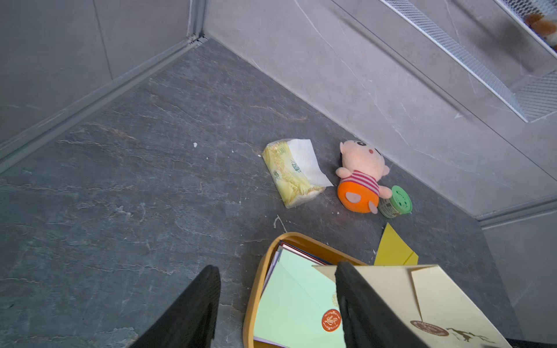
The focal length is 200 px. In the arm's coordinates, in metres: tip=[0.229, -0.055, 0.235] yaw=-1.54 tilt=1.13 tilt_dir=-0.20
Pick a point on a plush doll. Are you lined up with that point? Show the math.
Plush doll: pixel (364, 168)
Going straight down, the gripper lands at: (205, 299)
Gap right in the image ≈ 0.293 m
Gap up in the image ≈ 0.238 m
Image right, in the arm's axes = (cos(yaw), sin(yaw)) = (cos(-1.54), sin(-1.54)) = (0.031, -1.000)
Image up, in the arm's axes = (-sin(yaw), cos(yaw)) = (1.000, 0.031)
Move = gap right × image right + gap up × image up = 0.293 × (0.031, -1.000) + 0.238 × (1.000, 0.031) = (0.247, -0.286) m
Goal = tip + move = (0.229, -0.055) + (0.247, -0.286) = (0.476, -0.341) m
Length of the move = √(0.247² + (-0.286)²) = 0.378 m
Lined up (within 0.02 m)? 0.378 ≥ 0.02, so no
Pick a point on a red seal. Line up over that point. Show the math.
Red seal: pixel (331, 319)
Going straight down, the gripper lands at: (205, 299)
Gap right in the image ≈ 0.171 m
Gap up in the image ≈ -0.022 m
Image right, in the arm's axes = (cos(yaw), sin(yaw)) = (cos(-1.54), sin(-1.54)) = (0.031, -1.000)
Image up, in the arm's axes = (-sin(yaw), cos(yaw)) = (1.000, 0.031)
Move = gap right × image right + gap up × image up = 0.171 × (0.031, -1.000) + (-0.022) × (1.000, 0.031) = (-0.017, -0.172) m
Goal = tip + move = (0.229, -0.055) + (-0.017, -0.172) = (0.212, -0.227) m
Length of the move = √((-0.017)² + (-0.172)²) = 0.173 m
Lined up to begin with (within 0.02 m)? 0.173 ≥ 0.02, so no
